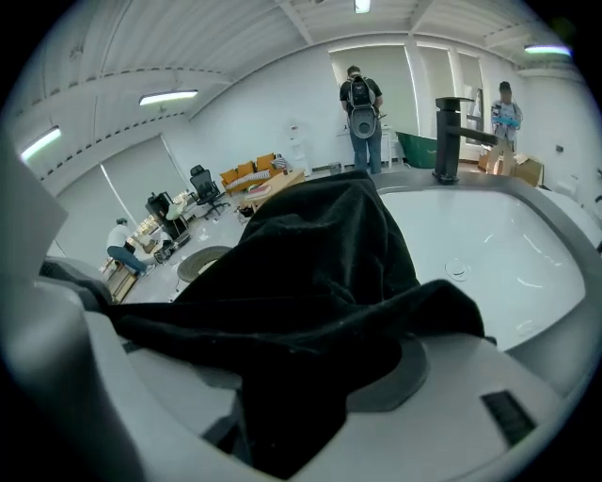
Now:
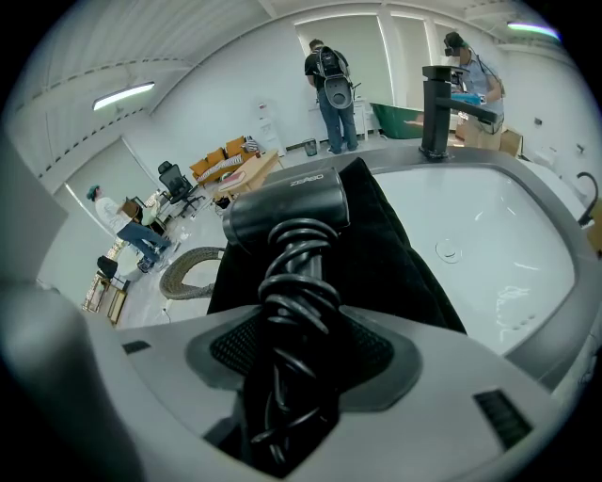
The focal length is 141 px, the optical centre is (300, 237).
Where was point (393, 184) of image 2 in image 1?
[404, 203]
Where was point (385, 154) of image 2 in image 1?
[401, 177]
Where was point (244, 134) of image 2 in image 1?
[274, 151]
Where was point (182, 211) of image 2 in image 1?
[207, 213]
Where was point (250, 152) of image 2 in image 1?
[278, 169]
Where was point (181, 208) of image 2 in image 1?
[205, 210]
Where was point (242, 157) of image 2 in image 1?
[270, 172]
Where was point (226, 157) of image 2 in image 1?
[255, 171]
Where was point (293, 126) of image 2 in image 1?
[320, 149]
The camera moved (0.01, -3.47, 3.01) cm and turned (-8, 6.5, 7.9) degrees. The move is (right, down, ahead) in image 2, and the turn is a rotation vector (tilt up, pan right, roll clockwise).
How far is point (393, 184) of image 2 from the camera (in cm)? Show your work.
Match in image 1: (404, 203)
Lens distortion: too large to triangulate
Estimated depth ≈ 22.5 cm
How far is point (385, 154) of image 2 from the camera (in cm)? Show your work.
Match in image 1: (401, 177)
Lens distortion: too large to triangulate
Estimated depth ≈ 26.5 cm
